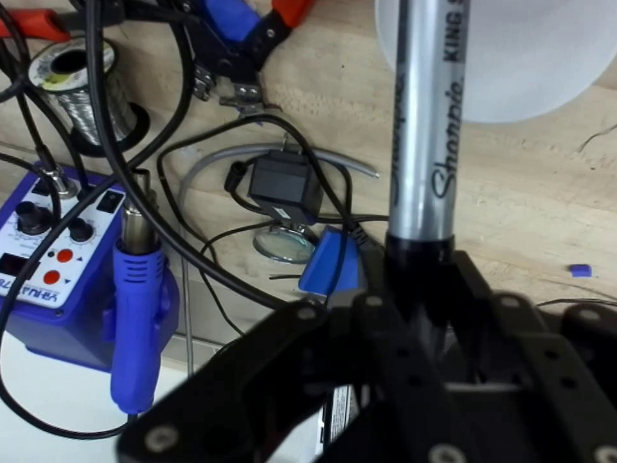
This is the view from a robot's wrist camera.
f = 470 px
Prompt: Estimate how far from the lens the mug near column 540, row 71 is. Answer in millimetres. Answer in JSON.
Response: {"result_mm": 153}

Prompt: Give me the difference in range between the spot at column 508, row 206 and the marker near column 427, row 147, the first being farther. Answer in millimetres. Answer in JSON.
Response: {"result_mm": 197}

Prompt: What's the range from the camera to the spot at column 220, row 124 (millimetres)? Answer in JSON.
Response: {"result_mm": 335}

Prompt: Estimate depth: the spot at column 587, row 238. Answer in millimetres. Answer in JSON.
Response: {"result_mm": 340}

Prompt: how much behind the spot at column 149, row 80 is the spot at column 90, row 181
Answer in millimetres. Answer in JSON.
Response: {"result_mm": 99}

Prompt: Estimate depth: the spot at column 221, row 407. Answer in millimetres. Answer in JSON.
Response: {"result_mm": 90}

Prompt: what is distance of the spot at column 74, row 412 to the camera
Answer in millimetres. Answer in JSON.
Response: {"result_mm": 691}

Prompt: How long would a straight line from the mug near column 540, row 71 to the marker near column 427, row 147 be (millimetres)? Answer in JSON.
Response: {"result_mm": 54}

